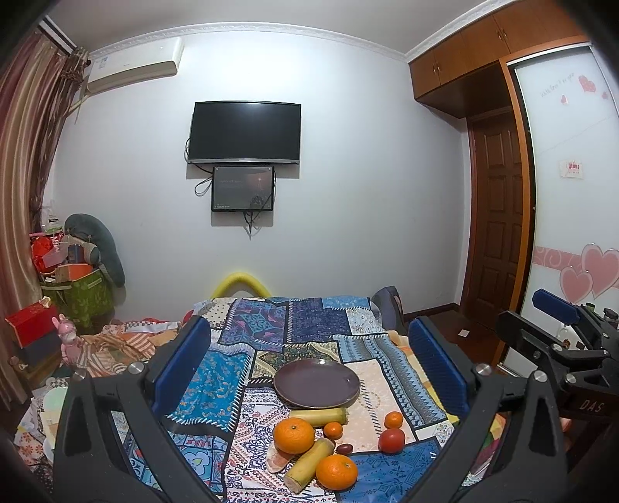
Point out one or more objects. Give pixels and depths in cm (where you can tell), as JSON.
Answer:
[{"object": "dark glossy grape-like fruit", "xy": [344, 449], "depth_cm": 29.1}, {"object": "pale pink wedge", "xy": [277, 461]}, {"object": "dark television", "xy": [245, 134], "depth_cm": 136.0}, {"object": "wooden door", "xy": [499, 217], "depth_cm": 161.8}, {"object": "smooth red tomato-like fruit", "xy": [392, 440], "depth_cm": 28.5}, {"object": "large dimpled orange", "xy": [294, 435], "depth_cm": 28.0}]

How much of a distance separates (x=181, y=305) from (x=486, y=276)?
2.582 m

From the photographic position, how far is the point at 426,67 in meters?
1.427

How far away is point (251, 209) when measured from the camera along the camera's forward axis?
1443 mm

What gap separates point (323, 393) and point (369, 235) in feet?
4.734

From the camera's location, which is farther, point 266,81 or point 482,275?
point 482,275

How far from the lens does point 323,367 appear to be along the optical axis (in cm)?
55.3

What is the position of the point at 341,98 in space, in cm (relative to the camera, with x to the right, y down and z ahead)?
(24.0, -115.2, 154.9)

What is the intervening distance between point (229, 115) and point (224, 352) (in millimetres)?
1395

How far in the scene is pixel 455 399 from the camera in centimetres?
6.2

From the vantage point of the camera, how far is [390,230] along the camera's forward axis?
181.5cm

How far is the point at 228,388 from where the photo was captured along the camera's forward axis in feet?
1.461

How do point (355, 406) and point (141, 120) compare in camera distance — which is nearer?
point (355, 406)

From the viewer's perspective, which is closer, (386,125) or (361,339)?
(361,339)

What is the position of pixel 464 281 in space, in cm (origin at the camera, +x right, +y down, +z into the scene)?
(158.4, 33.1, 205.9)

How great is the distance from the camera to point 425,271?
78.48 inches

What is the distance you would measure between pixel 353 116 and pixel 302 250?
42.84 inches

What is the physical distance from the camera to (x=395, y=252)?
186.4cm
